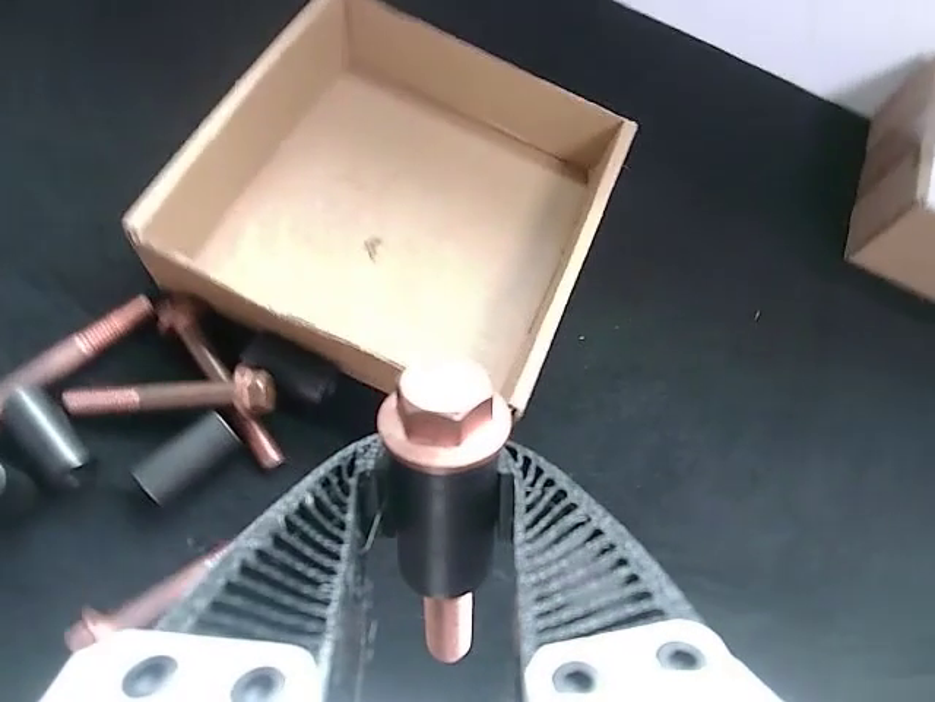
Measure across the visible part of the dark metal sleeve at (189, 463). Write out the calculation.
Actual size: about 1.9 cm
Endpoints: (172, 439), (201, 479)
Size in pixels = sqrt((201 - 172)^2 + (479 - 439)^2) = 49 px
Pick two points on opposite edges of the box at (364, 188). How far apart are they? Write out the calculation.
Actual size: about 16.3 cm
Endpoints: (209, 115), (571, 286)
Size in pixels = sqrt((571 - 209)^2 + (286 - 115)^2) = 400 px
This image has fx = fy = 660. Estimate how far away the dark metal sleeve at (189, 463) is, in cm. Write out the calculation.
Depth = focal length * actual size / size in pixels = 660 * 1.9 / 49 = 25.6 cm
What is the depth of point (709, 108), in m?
0.395
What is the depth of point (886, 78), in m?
0.394
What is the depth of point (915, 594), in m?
0.280
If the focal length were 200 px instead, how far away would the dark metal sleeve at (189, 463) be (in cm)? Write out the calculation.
Depth = focal length * actual size / size in pixels = 200 * 1.9 / 49 = 7.8 cm
